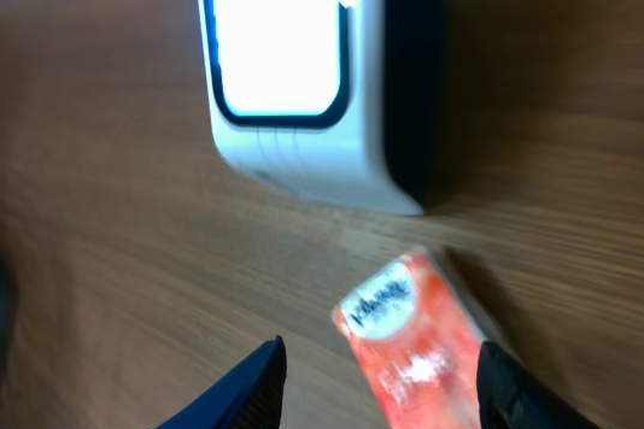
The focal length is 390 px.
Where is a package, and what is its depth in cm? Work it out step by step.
Location: (407, 324)
Edge pixels: (369, 382), (477, 324)
Span in pixels = √((477 - 369)² + (382 - 324)²) = 123 px
Real span ≈ 5.0 cm
Depth = focal length · real span / span in pixels = 390 · 5.0 / 123 = 15.9 cm
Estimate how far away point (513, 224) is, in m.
0.163
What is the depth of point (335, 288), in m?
0.206
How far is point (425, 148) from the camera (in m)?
0.185
